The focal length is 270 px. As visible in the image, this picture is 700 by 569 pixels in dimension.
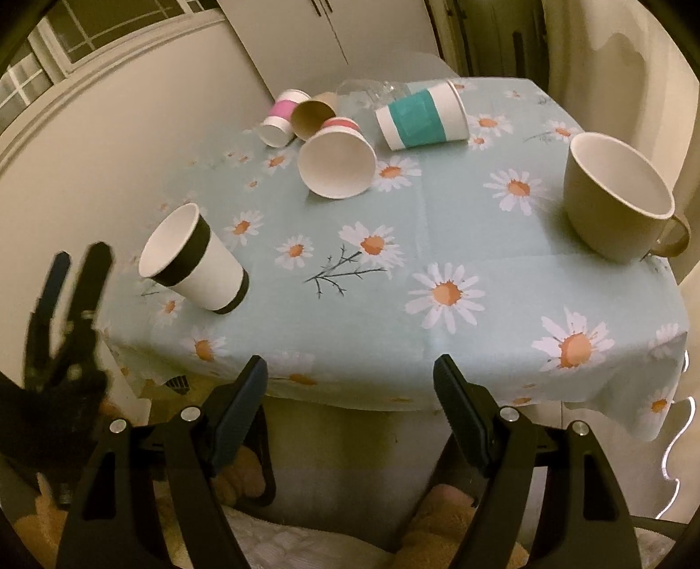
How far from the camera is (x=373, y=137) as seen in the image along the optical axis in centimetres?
31.7

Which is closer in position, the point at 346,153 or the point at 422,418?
the point at 346,153

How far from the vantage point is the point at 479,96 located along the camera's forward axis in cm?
31.4

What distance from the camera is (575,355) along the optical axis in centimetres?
12.8

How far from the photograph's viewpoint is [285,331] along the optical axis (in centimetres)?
20.9

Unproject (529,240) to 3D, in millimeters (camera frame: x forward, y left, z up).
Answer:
(178, -140, 35)

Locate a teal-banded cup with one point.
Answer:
[421,115]

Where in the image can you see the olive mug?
(619, 200)

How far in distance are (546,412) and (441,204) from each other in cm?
50.2

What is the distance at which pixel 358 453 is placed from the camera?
1.626ft

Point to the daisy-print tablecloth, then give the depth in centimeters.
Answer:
(441, 209), 22.1 centimeters

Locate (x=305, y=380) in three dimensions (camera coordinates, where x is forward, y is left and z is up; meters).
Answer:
(0.205, 0.035, -0.076)

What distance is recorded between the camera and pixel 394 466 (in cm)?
45.9

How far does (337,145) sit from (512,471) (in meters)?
0.252

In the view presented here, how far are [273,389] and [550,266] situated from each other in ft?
0.902

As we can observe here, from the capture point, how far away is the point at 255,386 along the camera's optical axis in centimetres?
9.6

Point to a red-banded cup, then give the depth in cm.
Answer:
[337, 158], 23.5 cm

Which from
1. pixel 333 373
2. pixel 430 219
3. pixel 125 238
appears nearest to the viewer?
pixel 333 373

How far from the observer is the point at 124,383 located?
0.579 meters

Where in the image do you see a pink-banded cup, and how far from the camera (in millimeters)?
[281,118], 356 millimeters

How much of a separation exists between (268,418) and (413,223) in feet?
1.935

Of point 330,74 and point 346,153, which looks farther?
point 330,74

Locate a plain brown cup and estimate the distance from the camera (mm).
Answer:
(314, 115), 331 mm
